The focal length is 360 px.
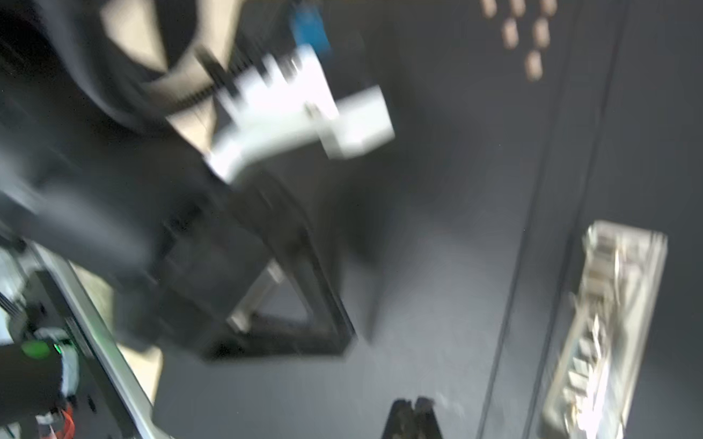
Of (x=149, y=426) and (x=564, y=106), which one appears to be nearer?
(x=564, y=106)

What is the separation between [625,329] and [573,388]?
0.111ft

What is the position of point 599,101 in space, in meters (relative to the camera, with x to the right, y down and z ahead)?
(0.113, -0.051, 0.148)

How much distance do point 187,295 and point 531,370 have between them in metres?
0.147

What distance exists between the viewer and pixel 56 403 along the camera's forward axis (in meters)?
0.346

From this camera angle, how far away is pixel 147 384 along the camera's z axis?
1.026 ft

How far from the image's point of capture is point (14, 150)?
125 mm

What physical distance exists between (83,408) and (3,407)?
4.7cm

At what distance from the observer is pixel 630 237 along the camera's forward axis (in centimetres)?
13.9

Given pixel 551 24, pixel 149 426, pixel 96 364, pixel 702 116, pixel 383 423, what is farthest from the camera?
pixel 96 364

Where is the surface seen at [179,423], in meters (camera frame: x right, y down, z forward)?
(-0.122, 0.139, 0.289)

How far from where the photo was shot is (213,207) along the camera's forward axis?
13.7 centimetres

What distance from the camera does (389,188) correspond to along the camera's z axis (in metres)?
0.204

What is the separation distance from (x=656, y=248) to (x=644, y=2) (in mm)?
102

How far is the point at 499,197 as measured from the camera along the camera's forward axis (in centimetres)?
17.0

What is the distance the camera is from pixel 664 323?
0.429 feet

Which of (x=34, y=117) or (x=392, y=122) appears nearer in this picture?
(x=34, y=117)
